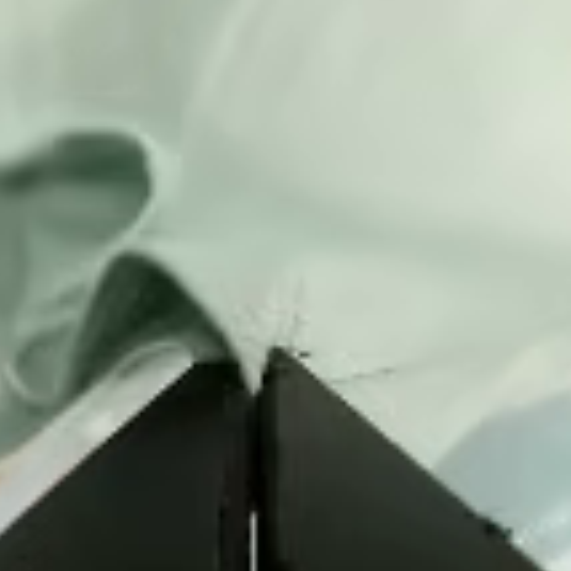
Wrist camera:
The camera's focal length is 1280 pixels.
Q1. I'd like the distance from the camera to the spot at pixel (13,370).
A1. Its depth is about 9 inches.

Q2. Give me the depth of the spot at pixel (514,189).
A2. Roughly 13 inches.

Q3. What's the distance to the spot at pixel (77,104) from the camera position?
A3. Looks like 8 inches.

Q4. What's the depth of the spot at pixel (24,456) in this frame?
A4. 10 inches, roughly.

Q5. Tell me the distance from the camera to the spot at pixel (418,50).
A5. Around 11 inches.

